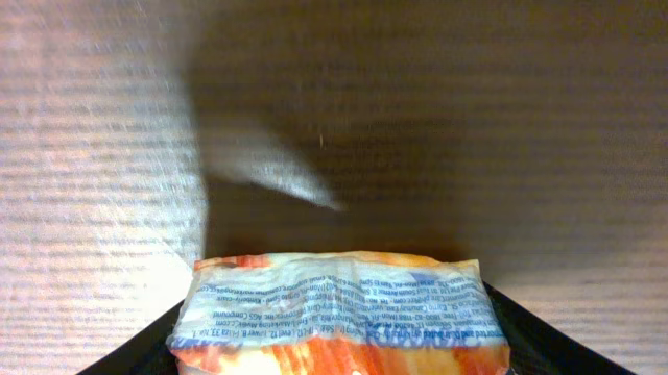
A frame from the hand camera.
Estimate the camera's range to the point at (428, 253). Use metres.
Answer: 0.088 m, roughly.
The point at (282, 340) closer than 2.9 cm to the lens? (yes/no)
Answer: No
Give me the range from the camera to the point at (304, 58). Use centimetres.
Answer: I'd say 6.6 cm.
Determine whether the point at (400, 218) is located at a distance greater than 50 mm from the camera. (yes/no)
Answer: Yes
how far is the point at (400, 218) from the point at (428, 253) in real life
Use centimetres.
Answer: roughly 1.4 cm
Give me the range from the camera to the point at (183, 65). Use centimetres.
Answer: About 6.6 cm from the camera.
